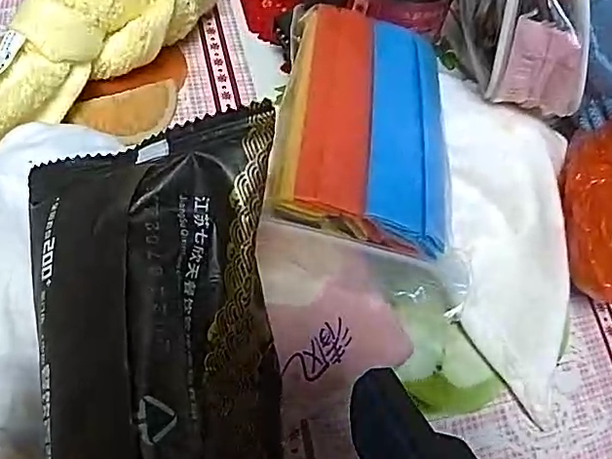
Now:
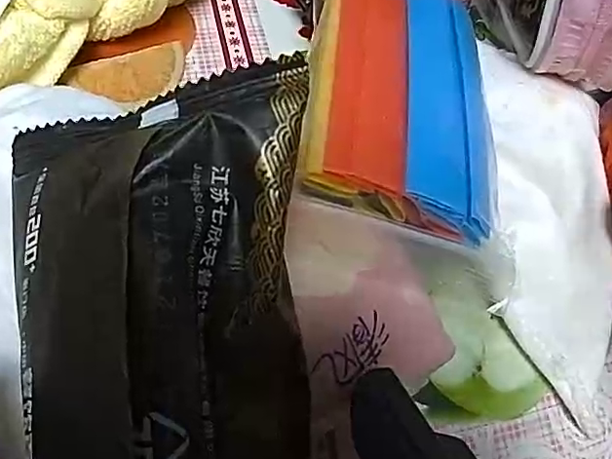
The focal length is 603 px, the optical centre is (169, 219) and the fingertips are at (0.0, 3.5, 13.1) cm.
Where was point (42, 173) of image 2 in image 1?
[54, 202]
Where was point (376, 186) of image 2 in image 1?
[339, 210]
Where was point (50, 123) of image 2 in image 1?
[60, 158]
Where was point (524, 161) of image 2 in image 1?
[481, 183]
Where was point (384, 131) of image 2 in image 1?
[348, 161]
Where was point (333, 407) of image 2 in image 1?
[304, 399]
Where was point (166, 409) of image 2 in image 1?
[158, 394]
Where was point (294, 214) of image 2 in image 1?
[267, 235]
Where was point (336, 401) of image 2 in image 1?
[306, 394]
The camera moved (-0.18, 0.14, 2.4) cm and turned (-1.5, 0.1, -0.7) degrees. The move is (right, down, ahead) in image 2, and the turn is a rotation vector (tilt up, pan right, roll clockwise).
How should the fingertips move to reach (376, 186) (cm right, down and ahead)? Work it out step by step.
Match in image 1: (339, 210)
Lens distortion: small
With the camera's turn undone = (339, 210) rotated by (1.5, -0.1, 0.7) degrees = (338, 196)
Disparity in x = 338 - 376 = -38 px
Pixels from centre = 338 - 169 = 169 px
Depth = (focal length * move right - pixels from centre * move ahead) / disparity = (603 * (-0.18) - 169 * 2.4) / (-38) = (-108.54 - 405.6) / (-38) = -514.14 / (-38) = 13.5 cm
Right of the camera ~ 4.9 cm
Down from the camera ~ -0.8 cm
Offset = (right, down, depth) - fingertips = (4.9, -0.8, 13.5) - (0.0, 3.5, 13.1) = (4.9, -4.3, 0.4) cm
Between the fingers? no
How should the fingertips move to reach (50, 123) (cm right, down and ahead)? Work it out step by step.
Match in image 1: (60, 158)
Lens distortion: small
With the camera's turn undone = (60, 158) rotated by (1.5, -0.1, 0.7) degrees = (59, 141)
Disparity in y = 141 - 123 = 18 px
Pixels from centre = 141 - 219 = -78 px
Depth = (focal length * move down - pixels from centre * move ahead) / disparity = (603 * 0.14 - (-78) * 2.4) / 18 = (84.42 - (-187.2)) / 18 = 271.62 / 18 = 15.1 cm
Right of the camera ~ -3.1 cm
Down from the camera ~ -2.5 cm
Offset = (right, down, depth) - fingertips = (-3.1, -2.5, 15.1) - (0.0, 3.5, 13.1) = (-3.1, -6.0, 2.0) cm
Between the fingers? no
